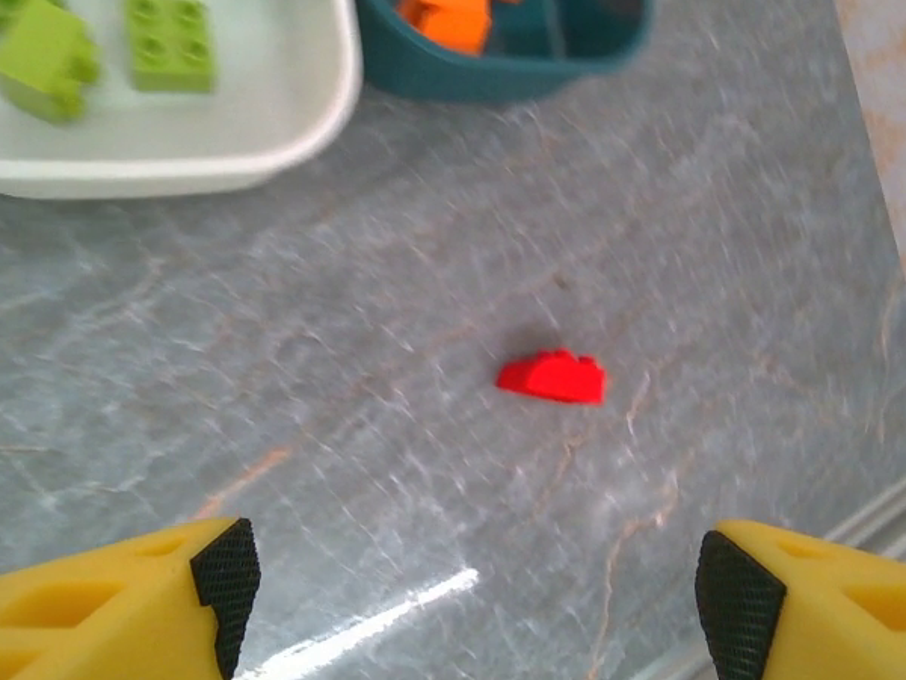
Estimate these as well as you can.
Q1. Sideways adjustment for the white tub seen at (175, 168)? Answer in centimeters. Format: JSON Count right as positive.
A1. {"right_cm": -10.1}

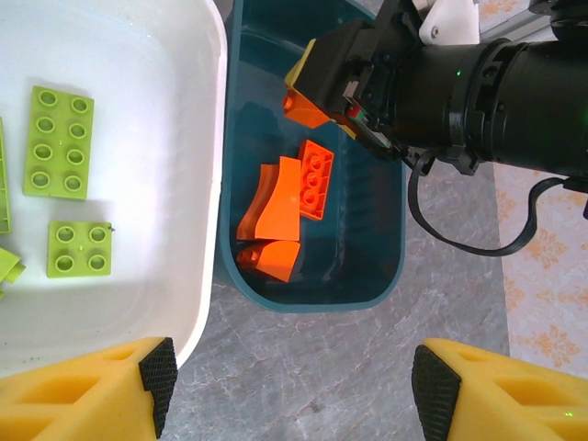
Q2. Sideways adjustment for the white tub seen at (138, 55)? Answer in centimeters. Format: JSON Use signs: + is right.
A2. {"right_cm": -11.0}

